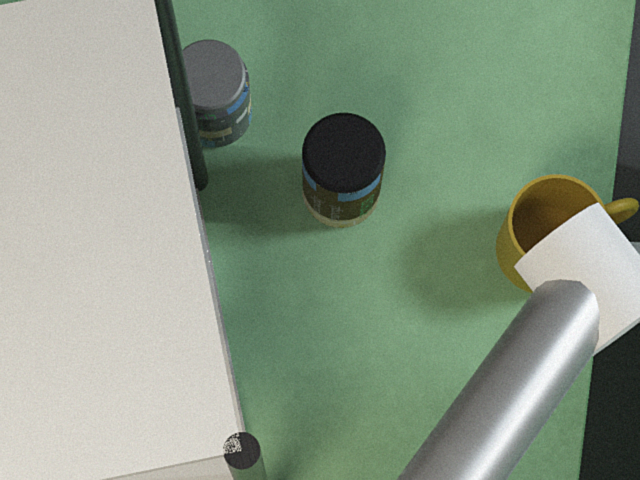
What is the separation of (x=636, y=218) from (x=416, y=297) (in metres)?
0.879

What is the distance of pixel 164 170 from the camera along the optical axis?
3.302 ft

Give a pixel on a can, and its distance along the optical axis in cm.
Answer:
[342, 169], 135.5 cm

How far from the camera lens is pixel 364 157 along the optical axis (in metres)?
1.357

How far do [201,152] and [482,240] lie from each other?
0.840 ft

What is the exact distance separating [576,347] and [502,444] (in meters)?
0.080

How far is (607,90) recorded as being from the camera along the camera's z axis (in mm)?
1500

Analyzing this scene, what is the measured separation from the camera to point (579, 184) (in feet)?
4.543

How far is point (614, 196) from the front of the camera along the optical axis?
7.459ft

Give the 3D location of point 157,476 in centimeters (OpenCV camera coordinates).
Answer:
(-11.1, 16.2, 118.7)

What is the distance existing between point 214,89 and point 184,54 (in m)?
0.038

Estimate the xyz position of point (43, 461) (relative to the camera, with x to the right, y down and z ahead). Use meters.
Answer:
(-0.154, 0.123, 0.967)

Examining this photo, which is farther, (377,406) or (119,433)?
(377,406)

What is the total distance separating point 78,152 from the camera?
3.309ft

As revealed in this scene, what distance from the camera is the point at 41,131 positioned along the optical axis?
1011 millimetres

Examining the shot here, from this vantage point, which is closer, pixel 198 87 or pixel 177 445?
pixel 177 445

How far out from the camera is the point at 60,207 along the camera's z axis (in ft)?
3.283
